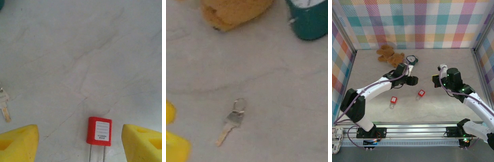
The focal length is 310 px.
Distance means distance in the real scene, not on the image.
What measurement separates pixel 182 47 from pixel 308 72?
0.228 m

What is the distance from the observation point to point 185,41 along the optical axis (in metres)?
0.532

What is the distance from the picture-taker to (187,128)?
16.49 inches

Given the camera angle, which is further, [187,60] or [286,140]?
[187,60]

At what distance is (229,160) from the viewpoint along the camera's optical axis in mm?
366

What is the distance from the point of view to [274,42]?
45.8 cm

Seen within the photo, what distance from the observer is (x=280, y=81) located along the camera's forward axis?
412 mm

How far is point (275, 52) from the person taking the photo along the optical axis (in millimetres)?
446

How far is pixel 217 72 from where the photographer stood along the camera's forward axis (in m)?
0.463

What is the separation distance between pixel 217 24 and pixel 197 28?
7.0 centimetres

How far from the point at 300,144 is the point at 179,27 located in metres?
0.325

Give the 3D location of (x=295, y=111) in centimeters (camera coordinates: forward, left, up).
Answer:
(37.5, -6.0, -3.8)

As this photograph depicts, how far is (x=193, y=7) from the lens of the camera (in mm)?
583

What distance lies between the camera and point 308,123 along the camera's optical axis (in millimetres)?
360

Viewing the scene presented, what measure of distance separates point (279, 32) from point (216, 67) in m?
0.107

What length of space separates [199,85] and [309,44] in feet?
0.550

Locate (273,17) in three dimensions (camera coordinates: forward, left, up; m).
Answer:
(0.491, -0.041, 0.097)

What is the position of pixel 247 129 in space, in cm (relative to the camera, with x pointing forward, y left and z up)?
(38.5, 0.0, -6.0)

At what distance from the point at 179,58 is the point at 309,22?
0.221 metres
